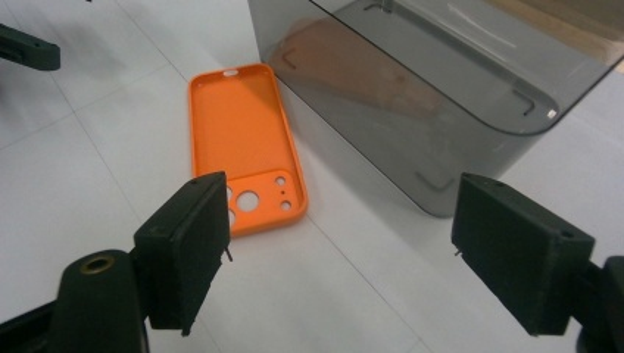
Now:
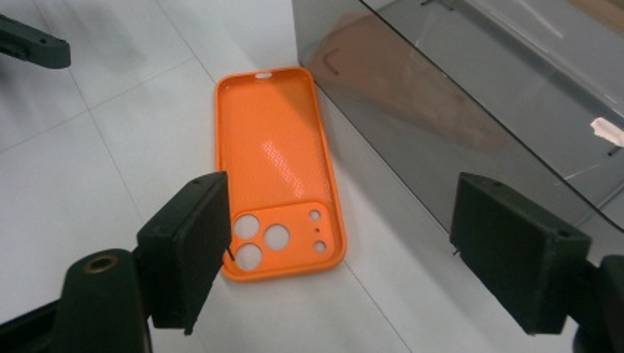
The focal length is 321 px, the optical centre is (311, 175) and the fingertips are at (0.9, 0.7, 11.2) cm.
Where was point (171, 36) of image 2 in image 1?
[147, 47]
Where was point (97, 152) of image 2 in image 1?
[84, 147]
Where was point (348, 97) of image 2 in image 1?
[305, 86]
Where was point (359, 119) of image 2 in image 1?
[314, 100]
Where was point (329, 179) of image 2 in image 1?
[291, 151]
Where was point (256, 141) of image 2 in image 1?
[227, 127]
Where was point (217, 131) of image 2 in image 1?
[191, 120]
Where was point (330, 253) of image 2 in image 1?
[294, 210]
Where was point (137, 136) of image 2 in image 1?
[120, 130]
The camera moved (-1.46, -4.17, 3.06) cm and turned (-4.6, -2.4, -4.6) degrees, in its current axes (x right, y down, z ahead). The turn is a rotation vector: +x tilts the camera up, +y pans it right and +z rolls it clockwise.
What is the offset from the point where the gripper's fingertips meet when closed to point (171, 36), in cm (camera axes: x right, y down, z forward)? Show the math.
Match in image 1: (147, 47)
Lens distortion: small
With the camera's turn undone = (147, 47) rotated by (4.6, 2.4, 4.6) degrees = (170, 6)
Disparity in y = 6 - 36 = -30 px
Pixels from centre = 6 - 175 = -169 px
Depth = (focal length · move down - pixels from centre · move ahead) / disparity = (321 · (-4.17) - (-169) · 3.06) / (-30) = (-1338.57 - (-517.14)) / (-30) = -821.43 / (-30) = 27.4 cm
Right of the camera ≈ -12.0 cm
Down from the camera ≈ -12.1 cm
From the fingertips = (right, down, depth) - fingertips = (-12.0, -12.1, 27.4) - (0.9, 0.7, 11.2) = (-12.9, -12.8, 16.2) cm
If I closed now, would that point be between the fingertips? no
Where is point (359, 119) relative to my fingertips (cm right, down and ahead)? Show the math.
Match in image 1: (314, 100)
Lens distortion: small
With the camera's turn undone = (314, 100) rotated by (4.6, 2.4, 4.6) degrees = (335, 73)
Disparity in y = 73 - 119 = -46 px
Pixels from centre = 73 - 175 = -102 px
Depth = (focal length · move down - pixels from centre · move ahead) / disparity = (321 · (-4.17) - (-102) · 3.06) / (-46) = (-1338.57 - (-312.12)) / (-46) = -1026.45 / (-46) = 22.3 cm
Right of the camera = (x - centre x) · depth / focal length = (359 - 311) · 22.3 / 321 = 3.3 cm
Down from the camera = (y - centre y) · depth / focal length = (119 - 175) · 22.3 / 321 = -3.9 cm
From the fingertips = (right, down, depth) - fingertips = (3.3, -3.9, 22.3) - (0.9, 0.7, 11.2) = (2.4, -4.6, 11.1) cm
If I closed now, would that point be between the fingertips? no
